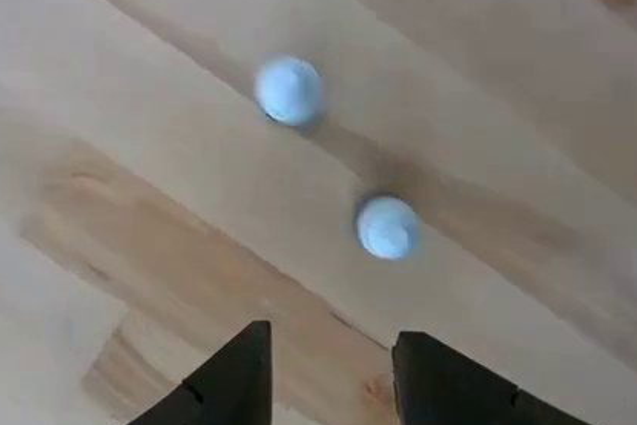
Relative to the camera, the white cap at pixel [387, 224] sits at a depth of 136 mm.
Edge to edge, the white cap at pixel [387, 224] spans 18 mm.
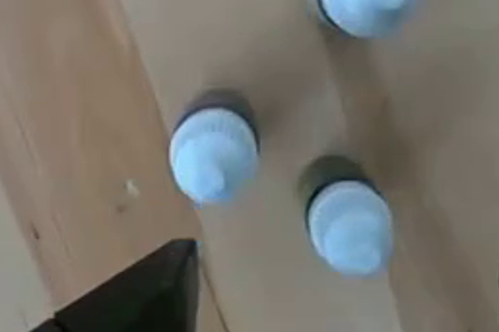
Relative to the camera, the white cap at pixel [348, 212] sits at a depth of 127 mm.
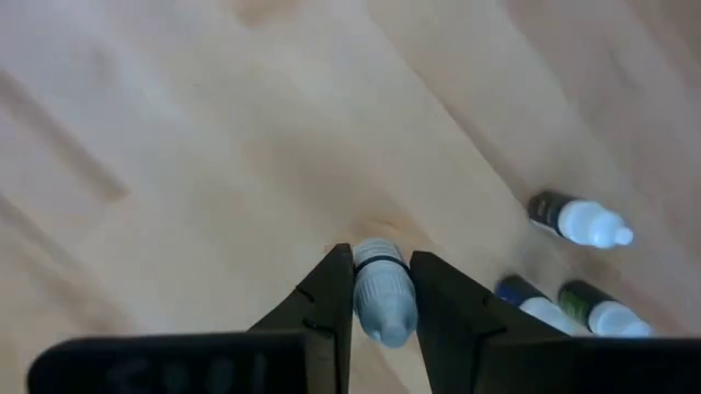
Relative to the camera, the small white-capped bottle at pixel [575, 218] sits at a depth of 141 mm.
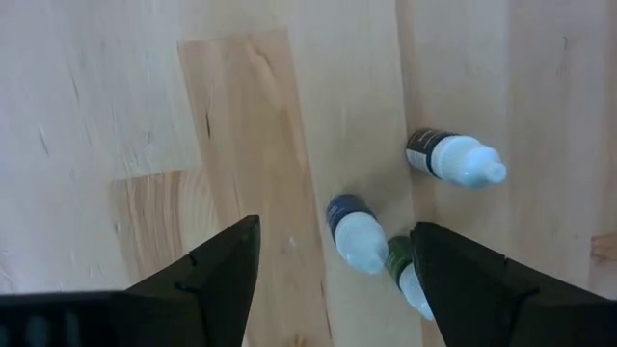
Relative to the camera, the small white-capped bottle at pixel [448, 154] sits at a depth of 105 mm.
